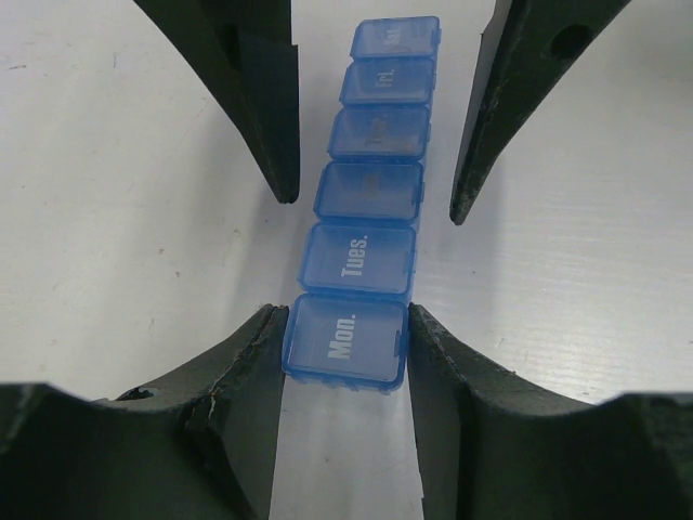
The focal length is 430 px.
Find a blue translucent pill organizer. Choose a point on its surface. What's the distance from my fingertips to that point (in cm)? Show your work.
Where the fingertips would meet: pixel (347, 315), depth ≈ 14.9 cm
Blue translucent pill organizer: pixel (366, 196), depth ≈ 15.7 cm
Forward = object depth − fingertip depth = 15.7 − 14.9 = 0.8 cm
Right of the fingertips ≈ 0.7 cm
Down from the fingertips ≈ -4.3 cm
Distance = √(forward² + right² + down²) = √(0.8² + 0.7² + (-4.3)²) = 4.4 cm
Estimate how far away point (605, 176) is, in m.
0.205
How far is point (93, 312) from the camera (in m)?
0.206
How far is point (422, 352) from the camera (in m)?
0.113
